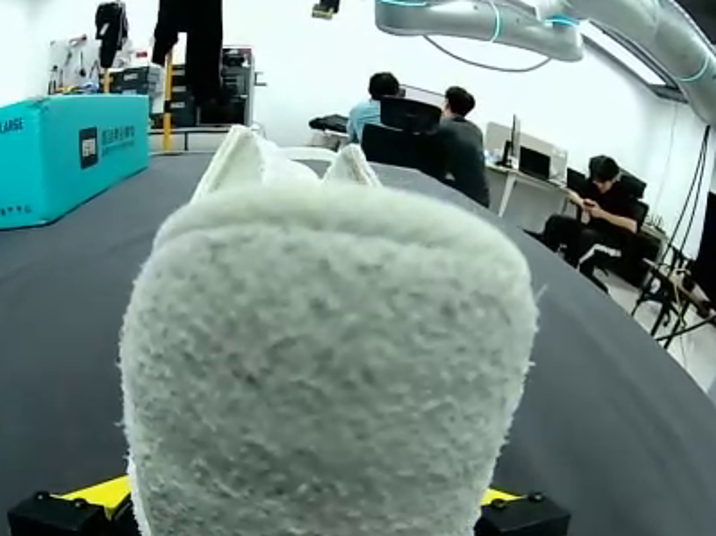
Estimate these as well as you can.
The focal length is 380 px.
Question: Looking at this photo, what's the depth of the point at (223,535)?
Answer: Maybe 1.6 in.

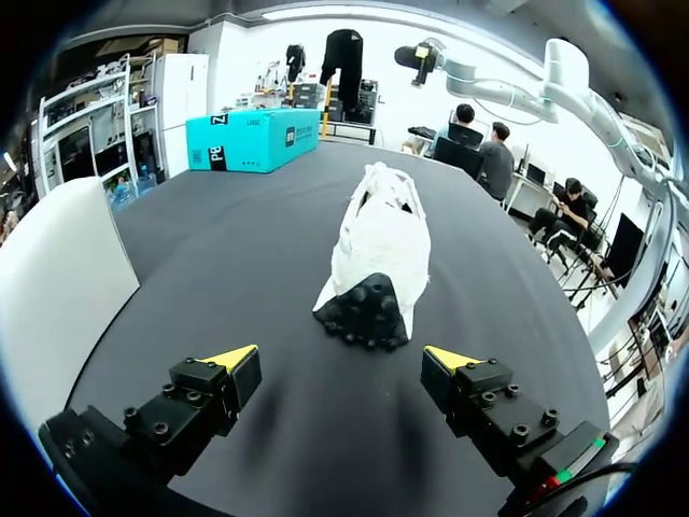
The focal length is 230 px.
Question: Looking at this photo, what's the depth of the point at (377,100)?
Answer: Maybe 88.7 in.

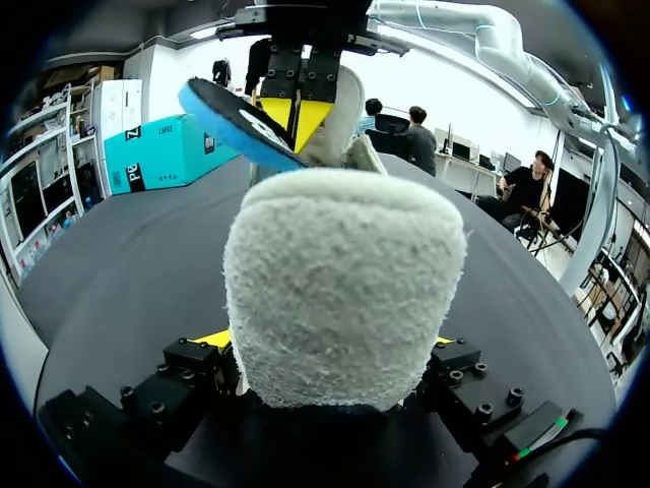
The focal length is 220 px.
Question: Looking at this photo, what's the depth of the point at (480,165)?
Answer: Maybe 104.8 in.

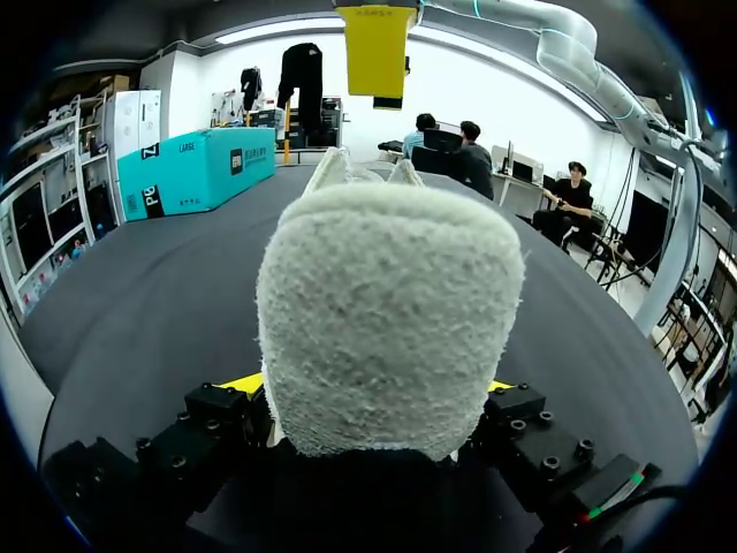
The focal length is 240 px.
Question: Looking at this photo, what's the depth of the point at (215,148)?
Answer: Maybe 13.2 in.

